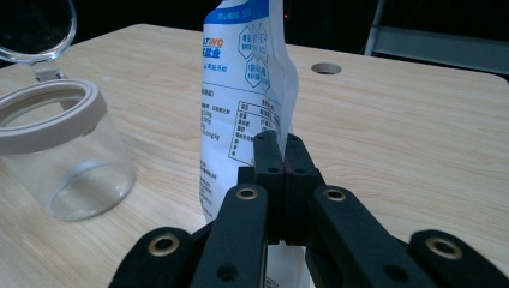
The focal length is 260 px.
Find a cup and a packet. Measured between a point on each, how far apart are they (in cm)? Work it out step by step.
Cup: pixel (64, 155), depth ≈ 18.0 cm
Packet: pixel (250, 84), depth ≈ 11.5 cm
Gap across the image ≈ 13.5 cm
Depth gap = 18.0 - 11.5 = 6.5 cm
Distance = √(gap across the image² + depth gap²) = √(13.5² + 6.5²) = 15.0 cm
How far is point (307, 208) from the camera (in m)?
0.078
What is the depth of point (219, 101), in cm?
12.4
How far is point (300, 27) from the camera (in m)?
1.715
